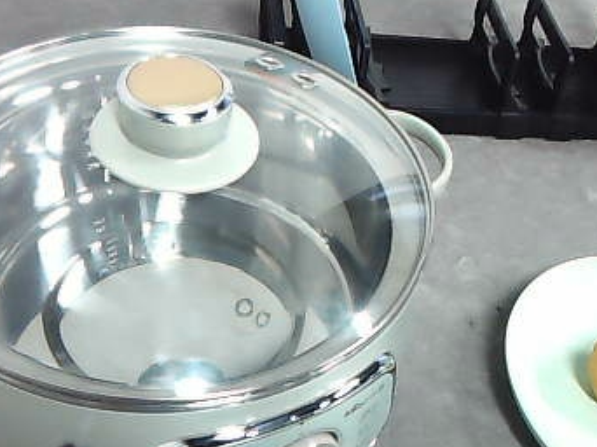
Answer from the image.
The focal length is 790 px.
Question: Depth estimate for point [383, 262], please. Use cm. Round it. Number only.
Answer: 38

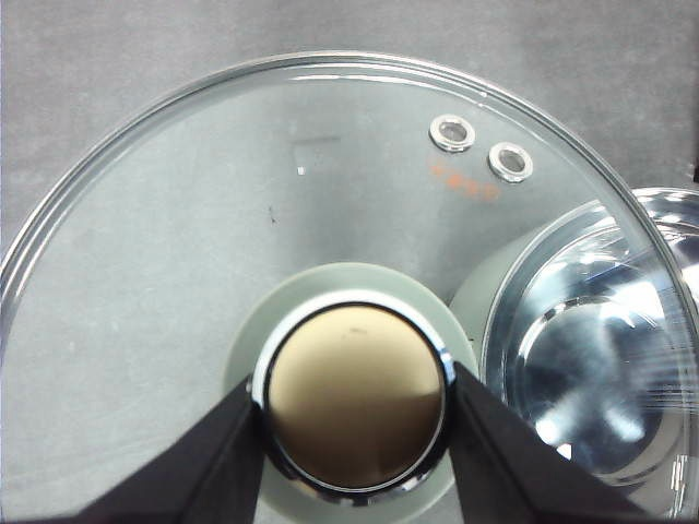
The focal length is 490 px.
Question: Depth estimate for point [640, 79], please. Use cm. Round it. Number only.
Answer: 48

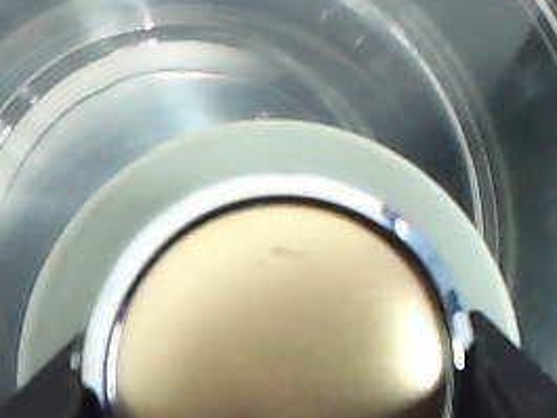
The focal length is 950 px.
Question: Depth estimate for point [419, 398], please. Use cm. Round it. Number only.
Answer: 11

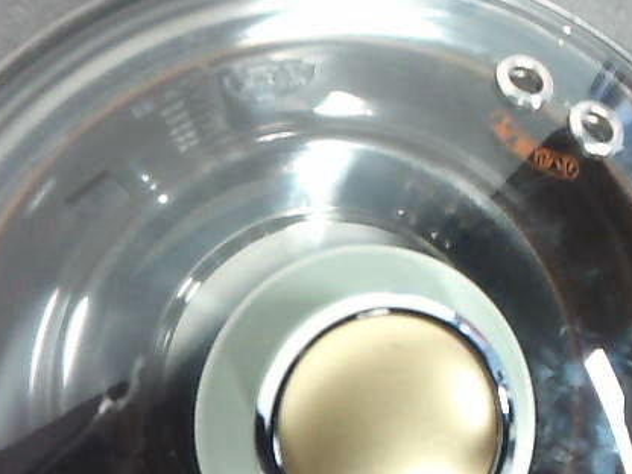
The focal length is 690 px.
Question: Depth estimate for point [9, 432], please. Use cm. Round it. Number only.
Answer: 20

